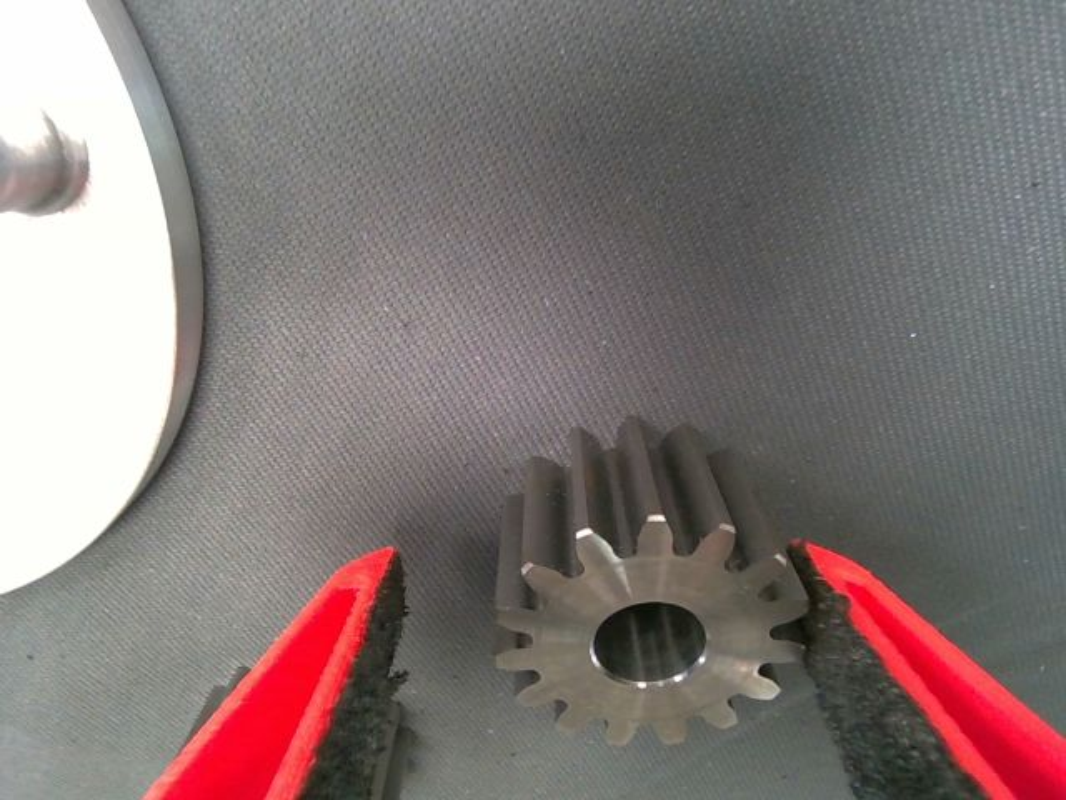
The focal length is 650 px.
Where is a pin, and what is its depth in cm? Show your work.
Pixel: (42, 159)
Edge pixels: (44, 112), (44, 214)
Apparent span = 214 - 112 = 102 px
True span: about 1.1 cm
Depth = focal length * true span / apparent span = 650 * 1.1 / 102 = 7.0 cm
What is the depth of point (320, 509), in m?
0.104
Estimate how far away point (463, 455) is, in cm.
9.9
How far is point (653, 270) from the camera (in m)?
0.086
